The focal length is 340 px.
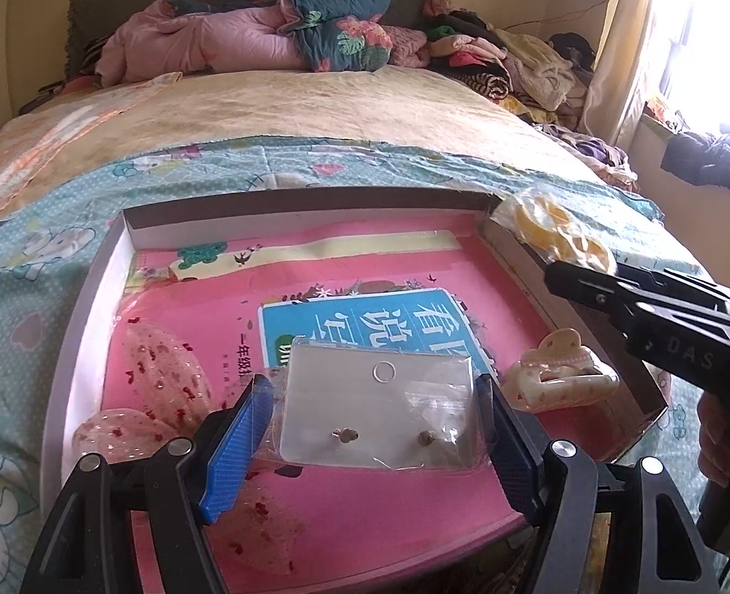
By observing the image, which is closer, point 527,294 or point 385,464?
point 385,464

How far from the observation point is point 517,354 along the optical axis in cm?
19.2

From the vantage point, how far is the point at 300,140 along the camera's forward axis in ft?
1.214

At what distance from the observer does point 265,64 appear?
0.844 metres

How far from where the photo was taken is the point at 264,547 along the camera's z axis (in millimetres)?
89

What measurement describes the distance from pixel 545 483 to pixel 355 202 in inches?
8.63

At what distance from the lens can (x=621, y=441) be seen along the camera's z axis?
0.479ft

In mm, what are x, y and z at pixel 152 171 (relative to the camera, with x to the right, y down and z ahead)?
(-229, -135, 291)

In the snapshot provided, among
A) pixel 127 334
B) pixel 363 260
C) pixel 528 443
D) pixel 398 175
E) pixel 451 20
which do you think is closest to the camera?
pixel 528 443

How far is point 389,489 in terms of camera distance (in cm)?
12.7

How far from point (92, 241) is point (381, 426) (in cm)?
26.8

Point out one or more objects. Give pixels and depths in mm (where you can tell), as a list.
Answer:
- clear packet (382, 408)
- blue-labelled booklet (371, 321): 191 mm
- shallow tray (305, 204): 232 mm

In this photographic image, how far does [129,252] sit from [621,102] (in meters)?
2.024

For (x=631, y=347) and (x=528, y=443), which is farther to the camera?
(x=631, y=347)

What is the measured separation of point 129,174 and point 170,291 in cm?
21.0

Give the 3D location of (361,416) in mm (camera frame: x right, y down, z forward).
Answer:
(-1, 37, 100)

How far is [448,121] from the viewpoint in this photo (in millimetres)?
592

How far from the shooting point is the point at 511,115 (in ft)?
2.652
